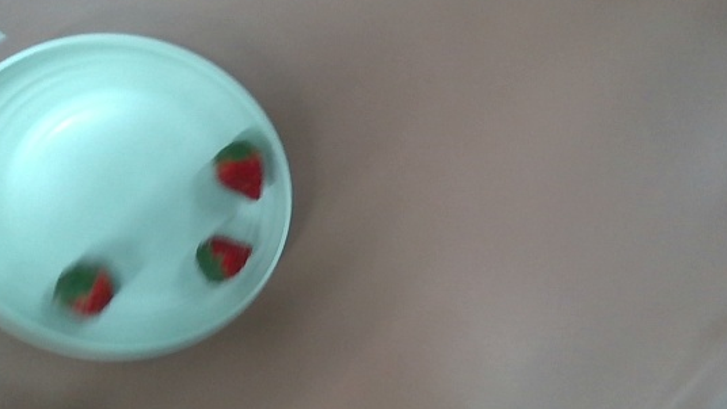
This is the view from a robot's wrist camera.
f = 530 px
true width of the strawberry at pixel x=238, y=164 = 3 centimeters.
